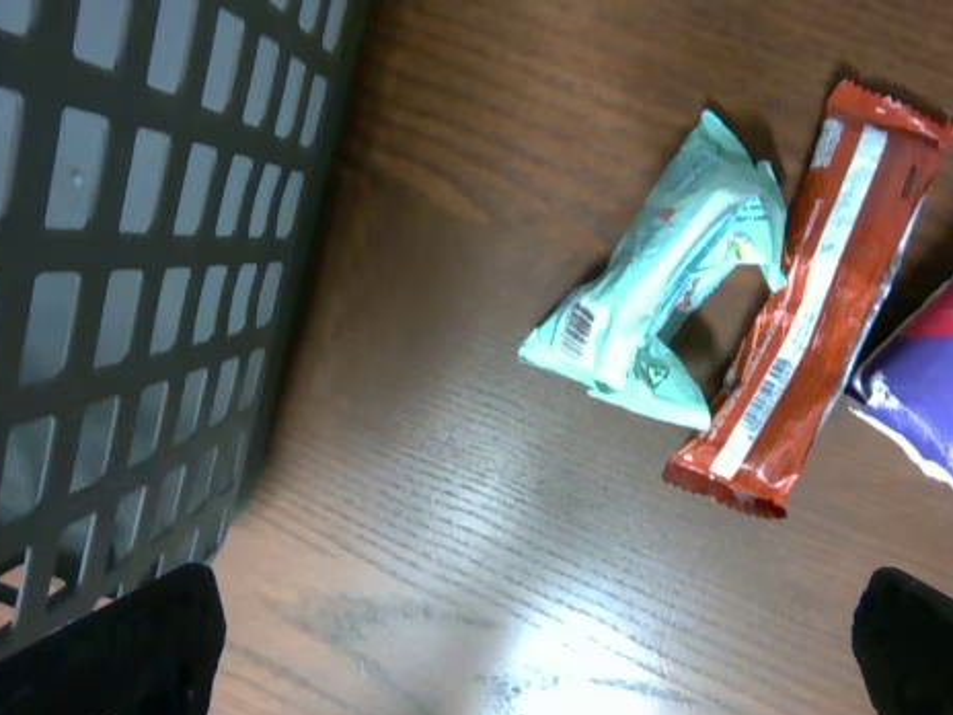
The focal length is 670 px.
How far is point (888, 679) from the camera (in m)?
0.088
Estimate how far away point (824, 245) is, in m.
0.248
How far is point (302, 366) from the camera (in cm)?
32.1
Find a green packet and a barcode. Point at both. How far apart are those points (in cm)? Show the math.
Green packet: pixel (707, 227), depth ≈ 23.9 cm
Barcode: pixel (763, 403), depth ≈ 26.2 cm
Difference in the image plane ≈ 7.0 cm
Depth difference = 26.2 - 23.9 = 2.3 cm
Total distance = sqrt(difference in the image plane^2 + depth difference^2) = sqrt(7.0^2 + 2.3^2) = 7.4 cm
